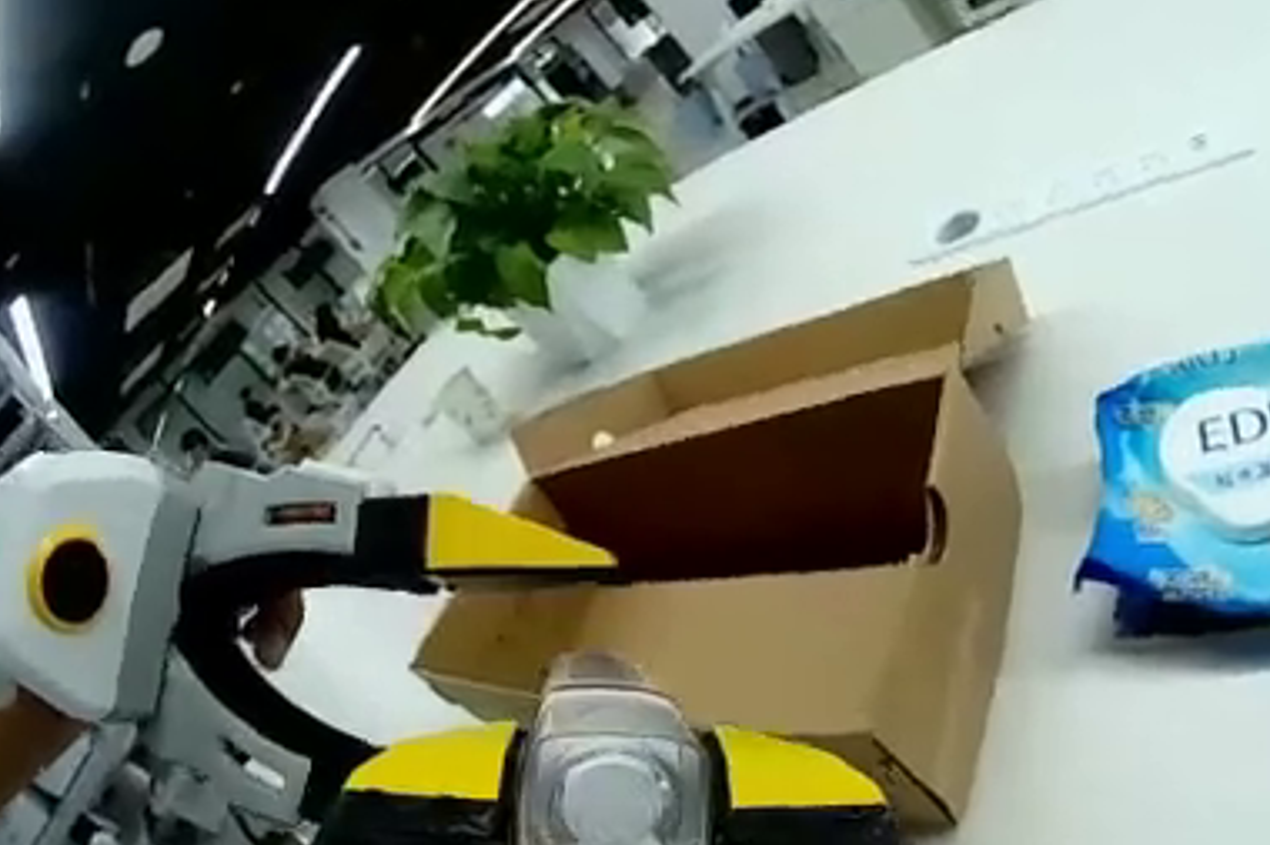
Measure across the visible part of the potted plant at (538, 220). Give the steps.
Actual size ≈ 23.1 cm
Edges: (417, 193), (626, 240)
Size in the image = √((626 − 417)² + (240 − 193)²) = 214 px
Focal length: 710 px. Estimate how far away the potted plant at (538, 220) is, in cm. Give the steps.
Depth = focal length × actual size ÷ size in the image = 710 × 23.1 ÷ 214 = 76.6 cm
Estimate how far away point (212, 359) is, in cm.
597.0
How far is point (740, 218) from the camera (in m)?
0.89
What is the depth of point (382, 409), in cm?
168.0
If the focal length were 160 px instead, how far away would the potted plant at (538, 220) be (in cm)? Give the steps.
Depth = focal length × actual size ÷ size in the image = 160 × 23.1 ÷ 214 = 17.3 cm
